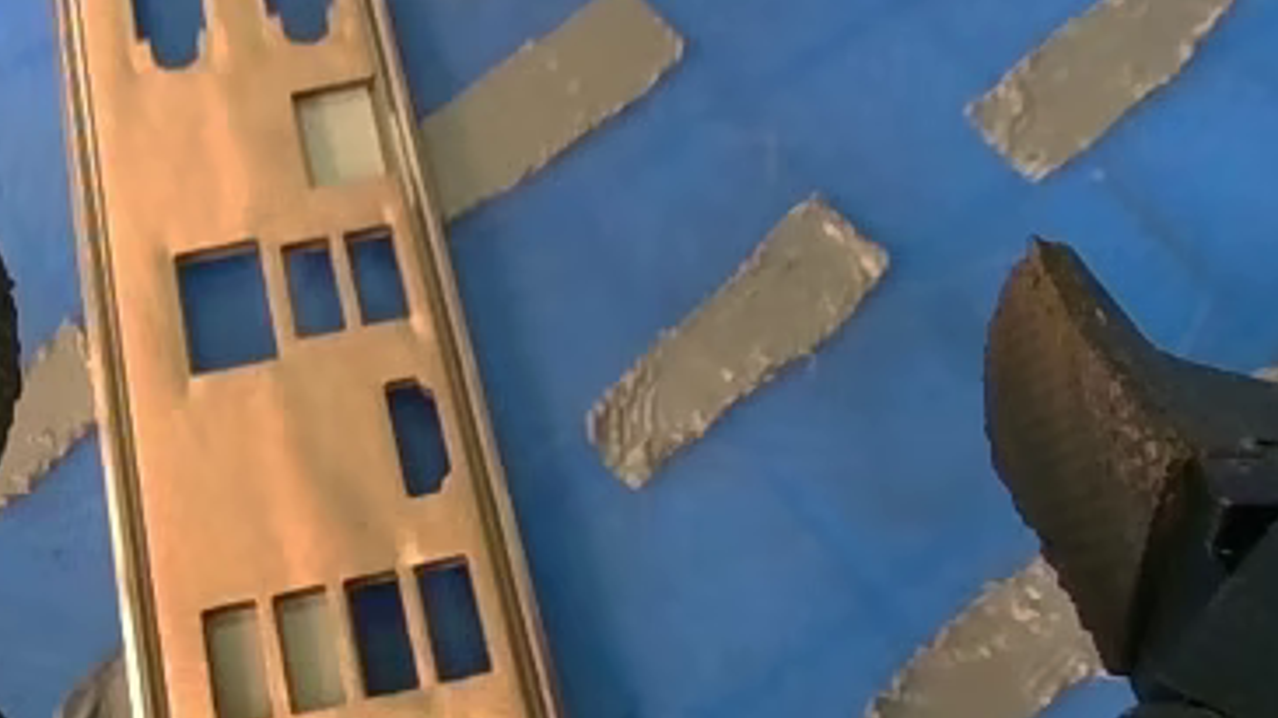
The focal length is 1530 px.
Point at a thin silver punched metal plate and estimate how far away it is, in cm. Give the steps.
Location: (313, 397)
Edges: (101, 436), (472, 362)
Size in pixels = sqrt((472 - 101)**2 + (436 - 362)**2) = 378 px
Physical size ~ 5.3 cm
Distance from the camera = focal length * physical size / size in pixels = 1530 * 5.3 / 378 = 21.5 cm
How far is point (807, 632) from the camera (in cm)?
20.3
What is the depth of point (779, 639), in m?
0.203
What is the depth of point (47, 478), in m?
0.220
